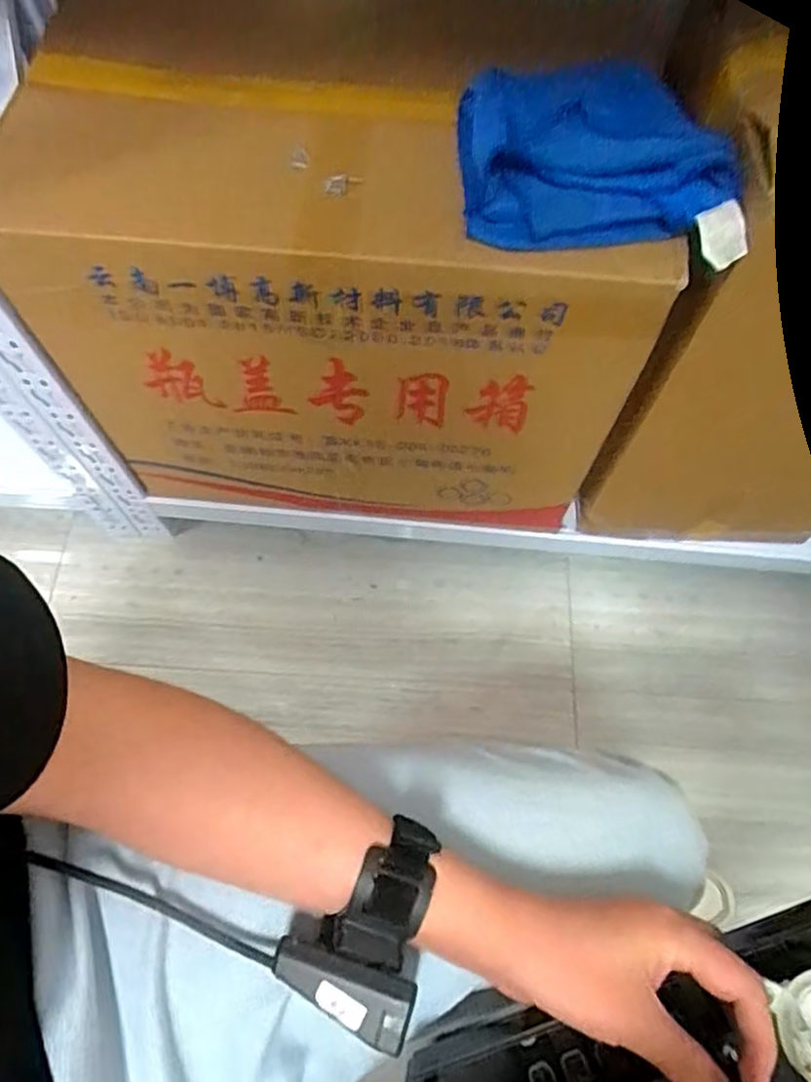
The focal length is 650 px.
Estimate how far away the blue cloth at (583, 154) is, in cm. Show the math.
Endpoints: (456, 147), (742, 177)
Actual size ≈ 21.8 cm
Size in pixels = √((742 - 456)² + (177 - 147)²) = 288 px
Distance = focal length · actual size / size in pixels = 650 · 21.8 / 288 = 49.2 cm
